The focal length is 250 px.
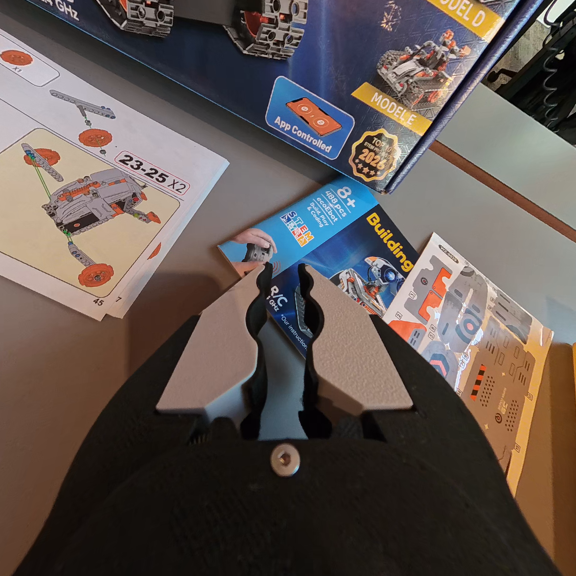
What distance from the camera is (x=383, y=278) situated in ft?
0.583

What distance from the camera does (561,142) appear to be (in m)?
0.329

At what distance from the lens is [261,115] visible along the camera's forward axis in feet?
0.517

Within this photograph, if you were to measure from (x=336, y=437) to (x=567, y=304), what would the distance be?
300 millimetres

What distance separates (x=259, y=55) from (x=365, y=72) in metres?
0.060

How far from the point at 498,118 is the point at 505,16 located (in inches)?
10.39

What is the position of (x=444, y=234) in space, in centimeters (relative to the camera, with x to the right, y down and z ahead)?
(13.4, -4.6, 21.2)

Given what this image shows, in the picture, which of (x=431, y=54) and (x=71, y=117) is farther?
(x=71, y=117)

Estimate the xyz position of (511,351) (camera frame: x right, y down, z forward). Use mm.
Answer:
(172, 49, 190)

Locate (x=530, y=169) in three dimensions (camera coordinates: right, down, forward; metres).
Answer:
(0.280, -0.137, 0.285)

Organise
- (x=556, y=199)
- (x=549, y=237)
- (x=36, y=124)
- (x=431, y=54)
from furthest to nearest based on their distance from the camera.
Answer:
(x=556, y=199), (x=549, y=237), (x=36, y=124), (x=431, y=54)

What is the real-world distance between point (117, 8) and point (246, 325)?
195 mm

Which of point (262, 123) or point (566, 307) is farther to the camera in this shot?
point (566, 307)

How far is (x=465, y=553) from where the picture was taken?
1.54 inches

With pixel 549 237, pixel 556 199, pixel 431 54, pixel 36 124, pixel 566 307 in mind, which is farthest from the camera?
pixel 556 199

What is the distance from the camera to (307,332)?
0.150 m

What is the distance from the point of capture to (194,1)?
0.130 m

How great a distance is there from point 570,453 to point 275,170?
0.296 meters

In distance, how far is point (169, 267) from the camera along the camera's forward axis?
0.142m

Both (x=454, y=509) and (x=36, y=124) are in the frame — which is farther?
(x=36, y=124)

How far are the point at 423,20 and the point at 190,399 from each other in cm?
18.7

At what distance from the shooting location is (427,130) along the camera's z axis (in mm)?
145

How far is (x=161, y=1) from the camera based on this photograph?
0.436 ft
